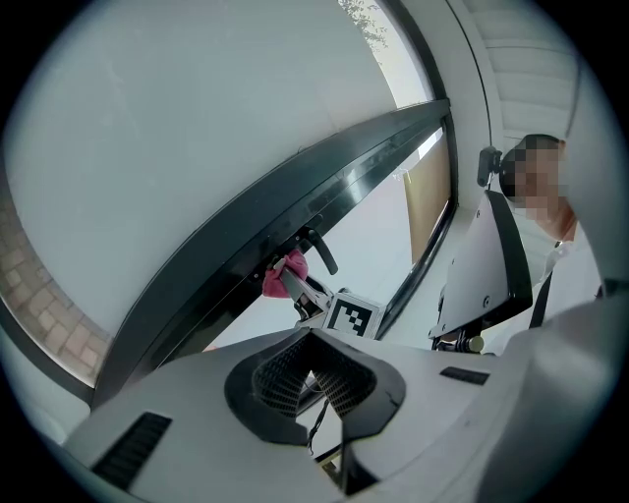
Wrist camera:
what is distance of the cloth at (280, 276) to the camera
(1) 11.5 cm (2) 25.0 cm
2
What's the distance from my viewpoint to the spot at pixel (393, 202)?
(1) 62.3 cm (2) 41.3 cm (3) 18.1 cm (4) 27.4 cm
2
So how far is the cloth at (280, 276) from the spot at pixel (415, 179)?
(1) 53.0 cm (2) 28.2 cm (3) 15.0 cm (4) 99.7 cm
1
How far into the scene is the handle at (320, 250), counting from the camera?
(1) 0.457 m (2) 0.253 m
2
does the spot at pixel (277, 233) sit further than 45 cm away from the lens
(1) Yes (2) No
2
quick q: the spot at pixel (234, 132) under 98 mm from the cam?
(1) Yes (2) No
2
